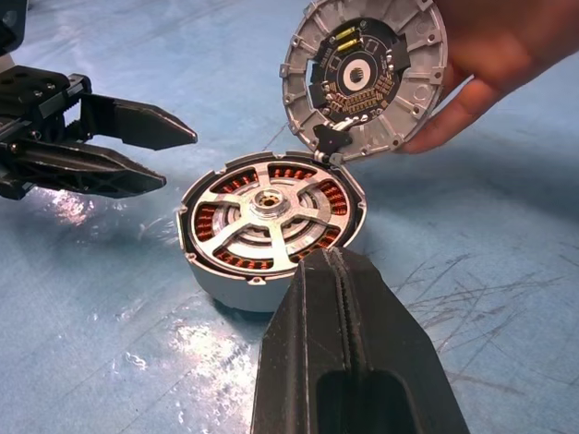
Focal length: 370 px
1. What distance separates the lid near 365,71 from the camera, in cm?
18.4
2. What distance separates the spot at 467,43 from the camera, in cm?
16.5
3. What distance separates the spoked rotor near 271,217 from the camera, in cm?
17.6
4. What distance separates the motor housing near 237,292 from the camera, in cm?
15.8
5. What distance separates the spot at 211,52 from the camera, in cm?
39.6
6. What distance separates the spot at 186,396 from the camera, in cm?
15.8
